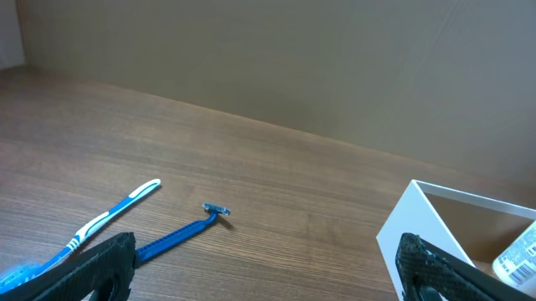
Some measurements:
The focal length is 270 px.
Moving forward 10 inches along where it's aimed, does the hand stay short of the toothbrush at (94, 226)?
1: No
2: Yes
-> 1
For alignment with the toothbrush at (94, 226), what lateral step should the arm take?
1: right 7.0 inches
2: left 7.0 inches
-> 2
